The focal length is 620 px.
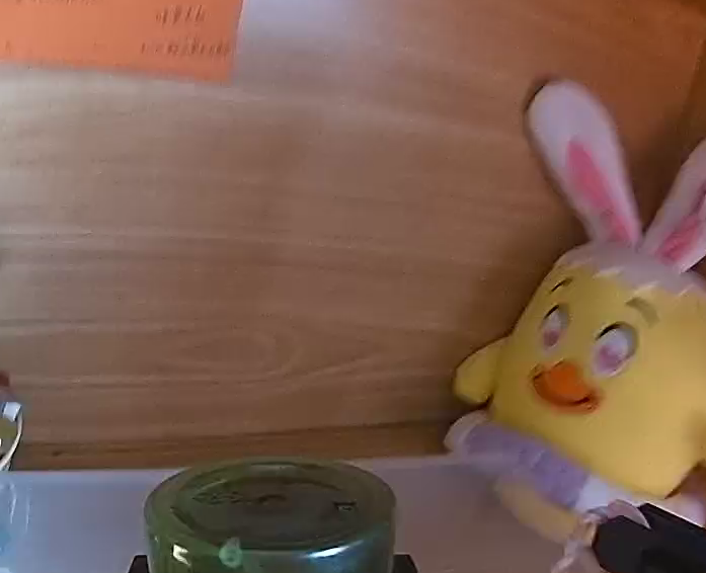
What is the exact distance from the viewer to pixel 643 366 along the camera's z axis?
0.31 metres

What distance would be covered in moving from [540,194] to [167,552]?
35.7 centimetres

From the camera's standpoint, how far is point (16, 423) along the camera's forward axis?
0.830 ft

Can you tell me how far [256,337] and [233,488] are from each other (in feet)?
0.85

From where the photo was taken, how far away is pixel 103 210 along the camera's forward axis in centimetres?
28.9

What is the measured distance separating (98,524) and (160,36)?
21.9cm

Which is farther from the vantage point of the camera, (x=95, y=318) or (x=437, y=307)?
(x=437, y=307)

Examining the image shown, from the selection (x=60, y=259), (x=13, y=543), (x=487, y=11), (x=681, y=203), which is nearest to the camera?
(x=13, y=543)

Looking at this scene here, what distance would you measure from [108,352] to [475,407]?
10.54 inches

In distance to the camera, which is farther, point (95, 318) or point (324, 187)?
point (324, 187)

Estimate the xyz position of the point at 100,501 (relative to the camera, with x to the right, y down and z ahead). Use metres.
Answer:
(-0.098, 0.082, 0.218)

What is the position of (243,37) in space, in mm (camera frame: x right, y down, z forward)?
(-48, -121, 280)

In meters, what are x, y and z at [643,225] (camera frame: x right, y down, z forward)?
(0.217, -0.054, 0.432)

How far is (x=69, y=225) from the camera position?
0.931 feet

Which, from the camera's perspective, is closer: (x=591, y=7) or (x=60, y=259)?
(x=60, y=259)

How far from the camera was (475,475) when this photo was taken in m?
0.30

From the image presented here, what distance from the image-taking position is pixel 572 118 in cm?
34.7

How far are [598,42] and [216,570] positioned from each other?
0.38m

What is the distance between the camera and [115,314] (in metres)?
0.31

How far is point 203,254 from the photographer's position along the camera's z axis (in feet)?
1.05

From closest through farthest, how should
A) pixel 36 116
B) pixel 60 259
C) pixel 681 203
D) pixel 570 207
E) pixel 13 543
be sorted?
pixel 13 543
pixel 36 116
pixel 60 259
pixel 681 203
pixel 570 207

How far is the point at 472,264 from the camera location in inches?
15.67

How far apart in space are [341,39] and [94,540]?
0.861 ft
